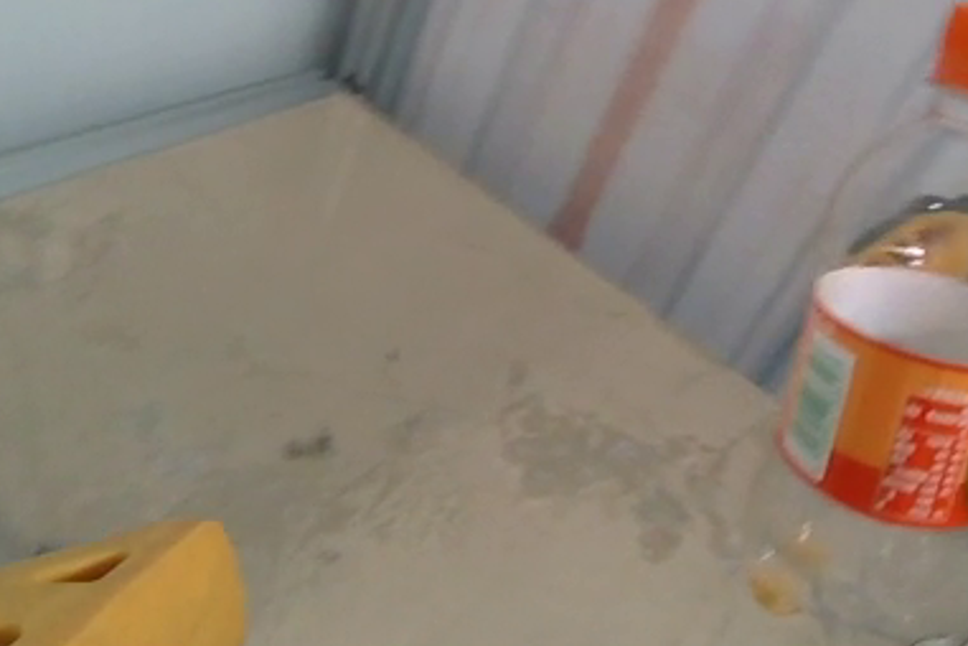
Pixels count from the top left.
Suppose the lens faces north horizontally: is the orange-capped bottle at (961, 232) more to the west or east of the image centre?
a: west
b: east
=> b
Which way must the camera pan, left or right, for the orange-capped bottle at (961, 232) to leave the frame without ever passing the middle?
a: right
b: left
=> b
